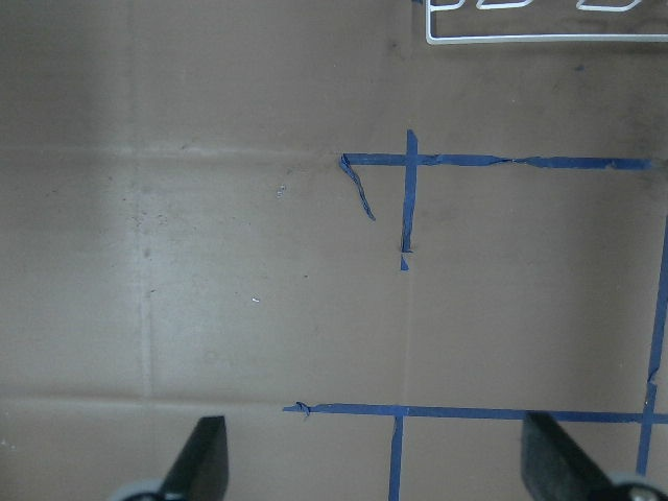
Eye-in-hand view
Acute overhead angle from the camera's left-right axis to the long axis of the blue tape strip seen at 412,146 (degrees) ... 88
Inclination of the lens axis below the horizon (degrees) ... 81
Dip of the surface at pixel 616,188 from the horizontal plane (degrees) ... 0
